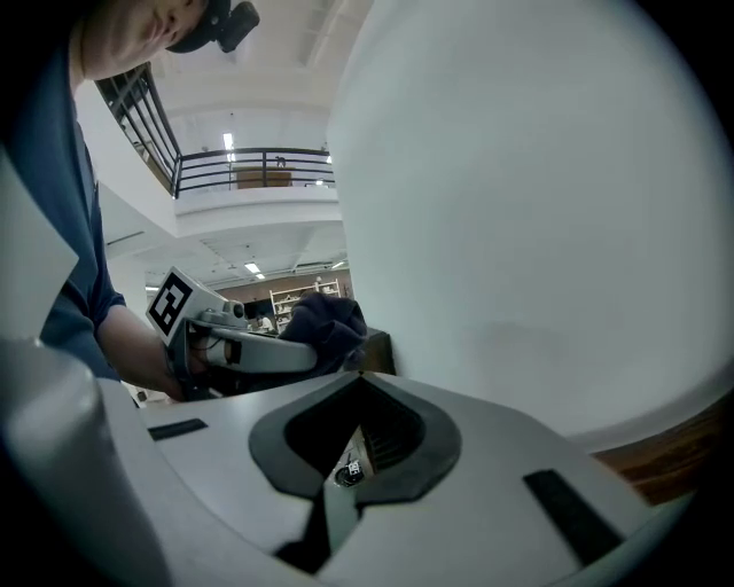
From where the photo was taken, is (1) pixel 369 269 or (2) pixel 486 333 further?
(1) pixel 369 269

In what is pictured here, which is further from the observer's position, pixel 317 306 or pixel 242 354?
pixel 317 306

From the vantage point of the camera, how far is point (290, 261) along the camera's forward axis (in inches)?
132.57

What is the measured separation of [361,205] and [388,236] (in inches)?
5.29

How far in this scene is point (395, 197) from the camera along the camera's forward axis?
1.054 ft

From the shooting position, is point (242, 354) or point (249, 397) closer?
point (249, 397)

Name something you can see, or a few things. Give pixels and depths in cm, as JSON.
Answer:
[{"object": "cloth", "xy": [327, 325], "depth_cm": 14.3}]

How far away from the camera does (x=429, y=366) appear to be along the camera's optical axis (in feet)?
1.11

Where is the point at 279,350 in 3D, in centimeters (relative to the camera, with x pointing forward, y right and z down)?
(12.3, -6.9, 4.6)

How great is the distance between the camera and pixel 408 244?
1.058ft

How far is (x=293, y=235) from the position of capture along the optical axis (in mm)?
2691

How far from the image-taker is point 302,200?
6.886 feet

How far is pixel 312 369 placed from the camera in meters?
0.14

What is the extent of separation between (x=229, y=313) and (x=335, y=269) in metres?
3.48

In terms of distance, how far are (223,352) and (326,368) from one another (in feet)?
0.29

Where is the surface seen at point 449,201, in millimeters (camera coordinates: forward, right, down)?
(230, 122, -136)

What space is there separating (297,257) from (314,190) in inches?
58.76

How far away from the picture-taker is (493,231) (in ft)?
0.61
